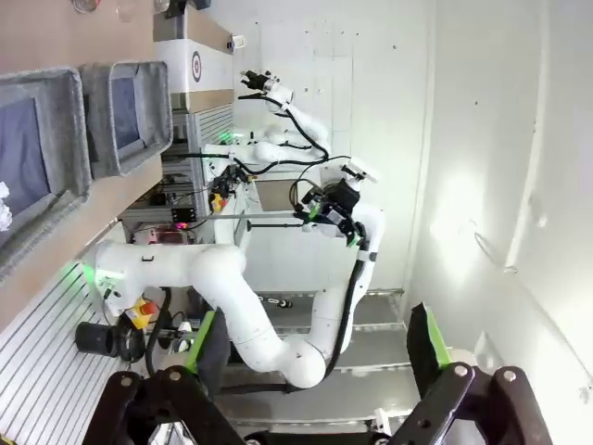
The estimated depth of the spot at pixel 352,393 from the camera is 10 ft.
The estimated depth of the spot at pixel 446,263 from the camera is 10 ft.
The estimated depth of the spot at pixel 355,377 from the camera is 10 ft.
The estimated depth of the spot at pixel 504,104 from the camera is 6 ft.
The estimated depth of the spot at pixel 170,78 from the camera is 5 ft.
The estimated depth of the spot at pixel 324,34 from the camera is 10 ft.
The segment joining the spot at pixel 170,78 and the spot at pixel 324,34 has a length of 7 ft.
